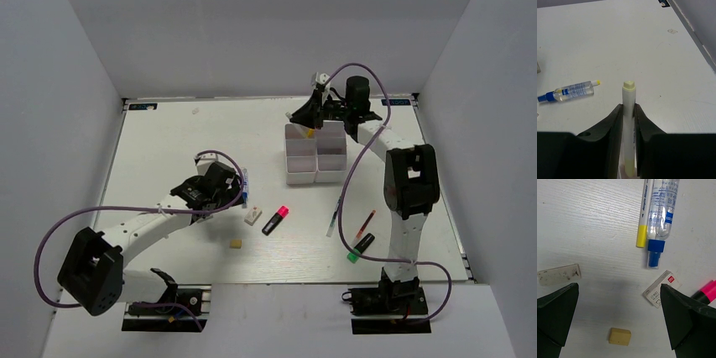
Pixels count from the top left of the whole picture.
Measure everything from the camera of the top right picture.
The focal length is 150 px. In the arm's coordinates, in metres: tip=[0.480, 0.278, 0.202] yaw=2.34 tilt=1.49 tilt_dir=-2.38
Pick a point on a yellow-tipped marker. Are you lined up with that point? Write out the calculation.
Yellow-tipped marker: at (628, 91)
Spot straight below the gripper: (629, 107)
Gap right in the image ~ -0.001 m
Gap up in the image ~ 0.009 m
Image right, in the arm's axes = (cos(yaw), sin(yaw)) = (cos(2.34), sin(2.34)) = (-0.696, 0.718)
Image up, in the arm's axes = (-sin(yaw), cos(yaw)) = (-0.718, -0.696)
Move = gap right * image right + gap up * image up = -0.001 * (-0.696, 0.718) + 0.009 * (-0.718, -0.696) = (-0.006, -0.007) m
Target = tip + move = (0.480, 0.278) + (-0.006, -0.007) = (0.474, 0.271) m
Distance to move = sqrt((-0.006)**2 + (-0.007)**2) = 0.009 m
Lined up (within 0.02 m)? 0.009 < 0.02, so yes
